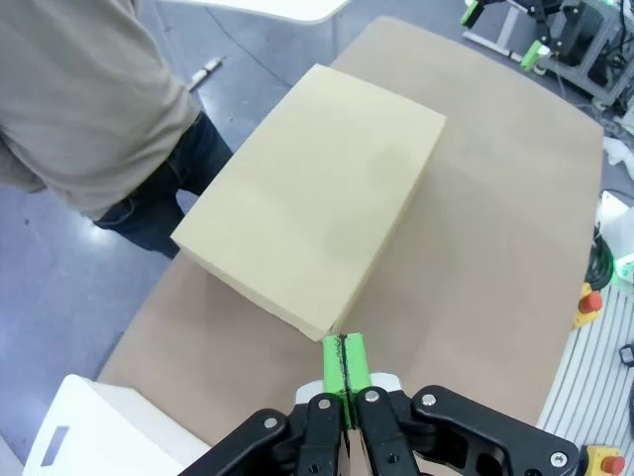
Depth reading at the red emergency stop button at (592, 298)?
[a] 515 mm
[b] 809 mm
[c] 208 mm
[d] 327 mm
a

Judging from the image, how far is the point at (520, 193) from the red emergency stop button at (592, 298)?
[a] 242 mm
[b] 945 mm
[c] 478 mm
a

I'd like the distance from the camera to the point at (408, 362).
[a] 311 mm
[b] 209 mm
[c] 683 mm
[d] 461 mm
d

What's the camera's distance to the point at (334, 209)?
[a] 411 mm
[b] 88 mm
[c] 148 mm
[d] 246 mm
a

